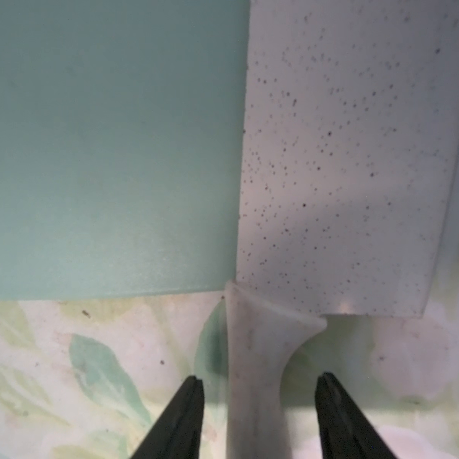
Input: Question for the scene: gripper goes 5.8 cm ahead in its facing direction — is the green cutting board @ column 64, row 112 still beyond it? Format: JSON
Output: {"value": false}
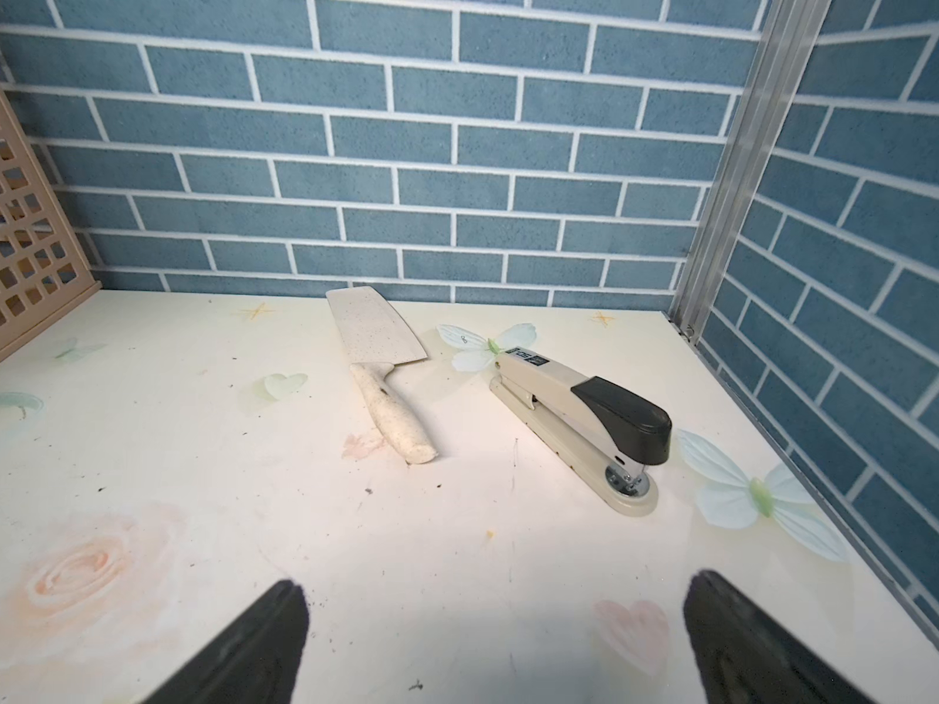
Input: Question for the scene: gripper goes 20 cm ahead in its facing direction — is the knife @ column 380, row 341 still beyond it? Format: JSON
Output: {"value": true}
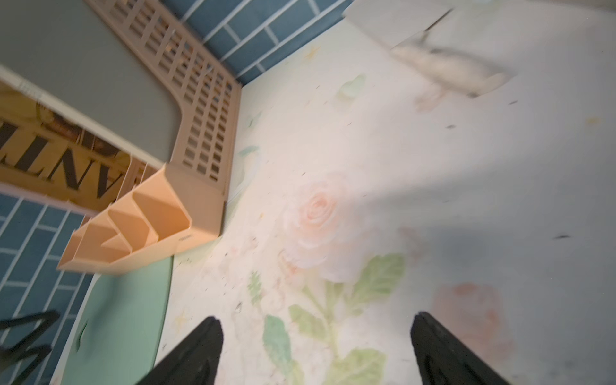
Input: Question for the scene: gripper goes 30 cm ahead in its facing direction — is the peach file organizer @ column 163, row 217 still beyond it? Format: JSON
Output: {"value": false}
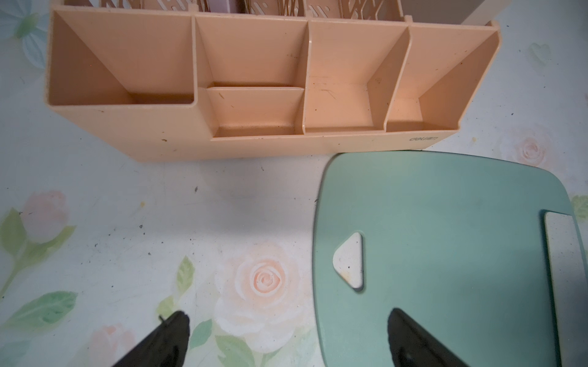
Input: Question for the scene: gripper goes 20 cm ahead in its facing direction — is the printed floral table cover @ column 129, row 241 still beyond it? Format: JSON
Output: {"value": false}
